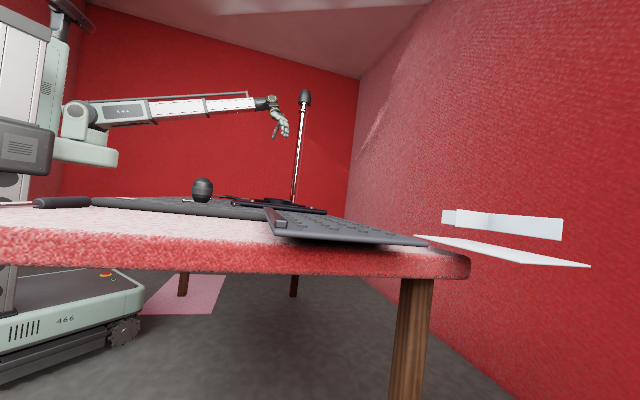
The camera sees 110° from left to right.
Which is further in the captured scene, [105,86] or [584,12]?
[105,86]

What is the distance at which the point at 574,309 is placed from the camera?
881mm

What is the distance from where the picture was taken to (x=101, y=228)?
31.8 centimetres

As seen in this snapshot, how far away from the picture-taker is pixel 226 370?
0.995m

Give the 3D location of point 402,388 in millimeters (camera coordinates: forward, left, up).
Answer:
(492, -178, -406)

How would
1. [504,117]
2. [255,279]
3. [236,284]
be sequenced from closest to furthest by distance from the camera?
[504,117]
[236,284]
[255,279]

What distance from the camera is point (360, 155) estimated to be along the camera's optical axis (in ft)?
9.705

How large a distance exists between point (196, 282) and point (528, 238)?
7.230 feet

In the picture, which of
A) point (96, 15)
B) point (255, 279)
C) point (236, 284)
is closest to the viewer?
point (236, 284)

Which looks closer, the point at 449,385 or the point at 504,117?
the point at 449,385

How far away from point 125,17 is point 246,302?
3.306 m

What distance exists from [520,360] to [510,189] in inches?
31.08

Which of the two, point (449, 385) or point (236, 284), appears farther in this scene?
point (236, 284)

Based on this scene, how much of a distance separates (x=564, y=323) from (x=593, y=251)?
0.306m

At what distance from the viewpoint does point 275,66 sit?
2.957 meters

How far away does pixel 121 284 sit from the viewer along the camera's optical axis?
1122 millimetres

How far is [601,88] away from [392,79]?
1.772 metres

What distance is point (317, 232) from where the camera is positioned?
30.7 centimetres

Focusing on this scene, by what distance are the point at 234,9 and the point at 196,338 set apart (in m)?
2.858

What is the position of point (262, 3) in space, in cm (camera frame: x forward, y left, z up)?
(217.7, 54.8, 187.4)

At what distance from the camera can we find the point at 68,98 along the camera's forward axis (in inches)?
92.72

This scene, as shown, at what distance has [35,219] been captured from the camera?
325 mm

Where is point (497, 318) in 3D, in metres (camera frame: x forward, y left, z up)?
(1.143, -0.888, -0.593)
